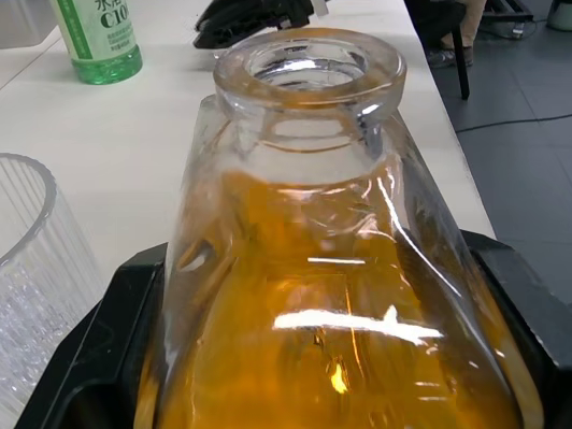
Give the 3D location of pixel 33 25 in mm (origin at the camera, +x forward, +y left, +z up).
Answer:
(439, 276, 207)

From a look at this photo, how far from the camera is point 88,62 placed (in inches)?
13.97

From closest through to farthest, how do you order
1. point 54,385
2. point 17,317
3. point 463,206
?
point 54,385, point 17,317, point 463,206

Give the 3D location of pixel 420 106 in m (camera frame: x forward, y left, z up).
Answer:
(0.314, -0.099, 0.079)

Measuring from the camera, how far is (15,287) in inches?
3.99

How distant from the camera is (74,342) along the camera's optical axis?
6.1 centimetres

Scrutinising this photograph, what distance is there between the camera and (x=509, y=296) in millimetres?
66

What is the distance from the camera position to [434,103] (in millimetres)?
317

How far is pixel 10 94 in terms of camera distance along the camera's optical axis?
1.200 ft

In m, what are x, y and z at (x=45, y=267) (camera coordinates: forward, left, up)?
(0.109, 0.064, -0.014)

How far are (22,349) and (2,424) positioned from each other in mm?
31

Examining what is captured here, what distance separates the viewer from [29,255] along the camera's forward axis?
0.10m

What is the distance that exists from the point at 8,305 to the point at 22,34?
45.5cm

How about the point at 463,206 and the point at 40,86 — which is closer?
the point at 463,206

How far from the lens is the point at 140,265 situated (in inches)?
3.04

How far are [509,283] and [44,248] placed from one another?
106mm

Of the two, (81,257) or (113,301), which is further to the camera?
(81,257)

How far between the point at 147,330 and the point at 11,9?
19.80 inches

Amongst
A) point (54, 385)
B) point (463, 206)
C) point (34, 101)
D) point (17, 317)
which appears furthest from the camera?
point (34, 101)

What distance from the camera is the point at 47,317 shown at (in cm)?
11.5

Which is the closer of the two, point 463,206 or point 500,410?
point 500,410

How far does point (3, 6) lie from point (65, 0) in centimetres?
15.9
